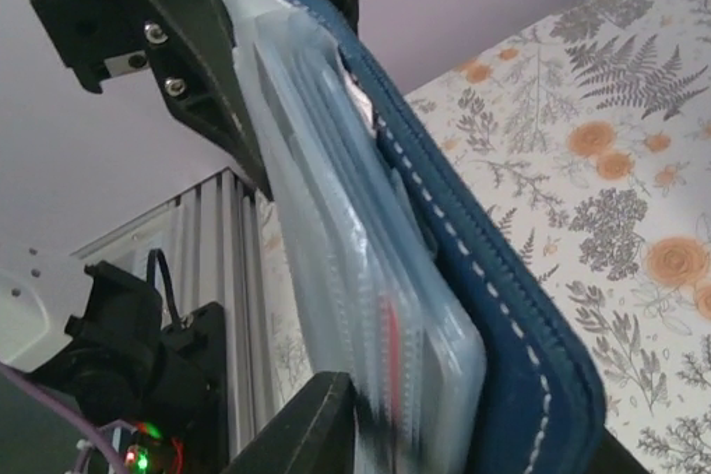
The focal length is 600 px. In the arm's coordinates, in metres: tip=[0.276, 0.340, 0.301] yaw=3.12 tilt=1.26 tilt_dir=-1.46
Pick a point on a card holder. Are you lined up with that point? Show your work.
Card holder: pixel (542, 406)
Spot straight below the gripper: (440, 401)
Error right in the picture ≈ 0.022 m
Error up in the picture ≈ -0.018 m
Picture right, in the arm's axes = (cos(yaw), sin(yaw)) = (cos(3.12), sin(3.12)) = (-1.000, 0.022)
Picture up, in the arm's axes = (-sin(yaw), cos(yaw)) = (-0.022, -1.000)
Move = error right × picture right + error up × picture up = 0.022 × (-1.000, 0.022) + (-0.018) × (-0.022, -1.000) = (-0.022, 0.018) m
New position = tip + move = (0.276, 0.340) + (-0.022, 0.018) = (0.254, 0.358) m
Distance to move = √((-0.022)² + 0.018²) = 0.028 m
Lined up (within 0.02 m)? 0.028 ≥ 0.02, so no
